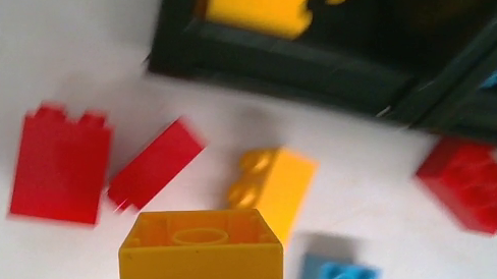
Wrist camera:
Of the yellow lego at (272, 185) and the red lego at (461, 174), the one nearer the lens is the yellow lego.
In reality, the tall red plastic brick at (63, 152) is 1.2 inches wide.
